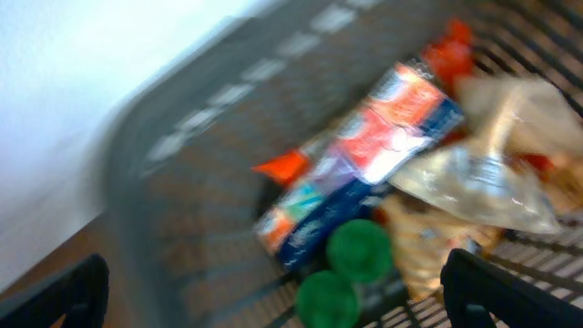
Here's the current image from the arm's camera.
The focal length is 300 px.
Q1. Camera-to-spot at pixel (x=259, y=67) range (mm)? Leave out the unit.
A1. 290

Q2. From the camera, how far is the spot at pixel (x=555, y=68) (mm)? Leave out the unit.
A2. 286

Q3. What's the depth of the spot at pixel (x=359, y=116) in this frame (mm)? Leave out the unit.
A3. 329

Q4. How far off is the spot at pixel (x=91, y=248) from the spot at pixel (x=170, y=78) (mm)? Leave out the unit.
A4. 459

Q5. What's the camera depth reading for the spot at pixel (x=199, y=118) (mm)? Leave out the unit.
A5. 308

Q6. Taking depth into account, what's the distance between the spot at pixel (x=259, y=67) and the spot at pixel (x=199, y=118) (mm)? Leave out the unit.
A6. 81

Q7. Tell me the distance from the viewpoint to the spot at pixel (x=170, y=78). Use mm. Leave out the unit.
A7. 260

